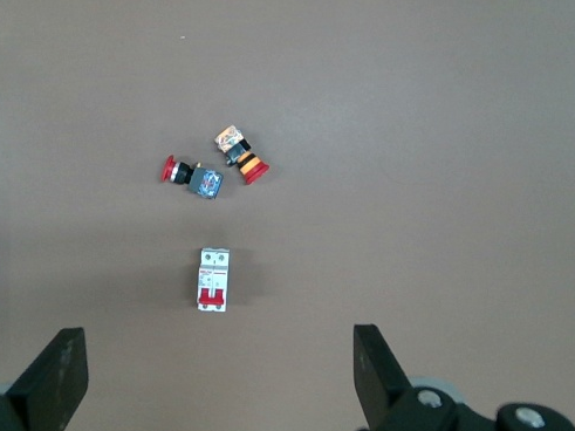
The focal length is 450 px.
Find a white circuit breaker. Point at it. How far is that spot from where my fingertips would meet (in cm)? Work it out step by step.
Where the fingertips would meet: at (219, 334), depth: about 16.4 cm
White circuit breaker: at (214, 260), depth: about 58.0 cm
Forward = object depth - fingertip depth = 58.0 - 16.4 = 41.6 cm
Right of the fingertips: about -3.4 cm
Down from the fingertips: about 5.7 cm
Total distance = sqrt(forward^2 + right^2 + down^2) = sqrt(41.6^2 + (-3.4)^2 + 5.7^2) = 42.1 cm
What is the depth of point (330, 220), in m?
0.628
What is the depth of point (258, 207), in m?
0.626
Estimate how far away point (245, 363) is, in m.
0.629
